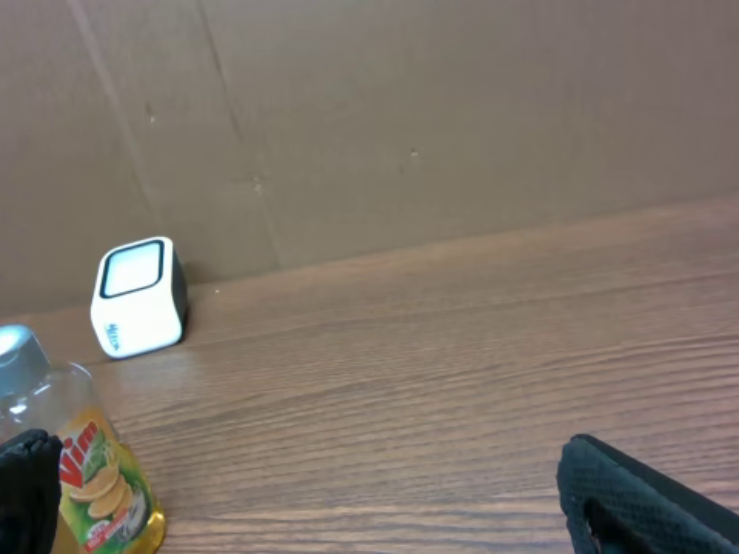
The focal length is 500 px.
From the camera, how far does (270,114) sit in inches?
22.23

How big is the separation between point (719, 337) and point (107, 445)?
0.415 meters

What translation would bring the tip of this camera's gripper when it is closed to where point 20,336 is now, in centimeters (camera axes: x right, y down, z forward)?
(-16.5, -0.5, 13.8)

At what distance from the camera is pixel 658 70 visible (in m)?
0.534

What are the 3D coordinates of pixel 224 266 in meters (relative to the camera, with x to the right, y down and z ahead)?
(-0.196, -0.013, 0.655)

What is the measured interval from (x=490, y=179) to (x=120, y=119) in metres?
0.443

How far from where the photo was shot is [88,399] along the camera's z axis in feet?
0.862

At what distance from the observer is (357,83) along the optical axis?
1.793 ft

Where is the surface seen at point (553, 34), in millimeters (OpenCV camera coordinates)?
(185, -246, 521)

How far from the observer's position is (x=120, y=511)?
0.896 ft

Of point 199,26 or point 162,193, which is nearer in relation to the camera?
point 199,26

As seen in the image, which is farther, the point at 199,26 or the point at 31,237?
the point at 31,237

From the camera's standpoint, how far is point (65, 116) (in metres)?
0.570

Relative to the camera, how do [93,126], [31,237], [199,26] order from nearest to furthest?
[199,26] < [93,126] < [31,237]

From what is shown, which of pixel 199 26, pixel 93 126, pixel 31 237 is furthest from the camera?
pixel 31 237

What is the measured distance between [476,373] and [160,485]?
0.815ft

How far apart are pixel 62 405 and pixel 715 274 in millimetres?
502

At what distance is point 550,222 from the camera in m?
0.611

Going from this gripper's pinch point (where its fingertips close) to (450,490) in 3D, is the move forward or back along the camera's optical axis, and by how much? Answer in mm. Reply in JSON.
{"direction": "forward", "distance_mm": 209}

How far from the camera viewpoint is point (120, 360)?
51.3 centimetres

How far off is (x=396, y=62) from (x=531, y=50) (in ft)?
0.453

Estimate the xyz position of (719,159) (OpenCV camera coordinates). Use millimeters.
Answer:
(375, -127, 573)

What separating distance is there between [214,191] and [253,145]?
0.079 metres

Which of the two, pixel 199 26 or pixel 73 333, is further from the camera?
pixel 73 333

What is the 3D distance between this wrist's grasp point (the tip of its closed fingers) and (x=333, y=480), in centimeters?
25.0

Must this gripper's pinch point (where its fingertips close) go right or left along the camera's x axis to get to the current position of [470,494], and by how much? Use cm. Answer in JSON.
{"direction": "right", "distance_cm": 6.8}

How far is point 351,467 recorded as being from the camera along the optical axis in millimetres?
332
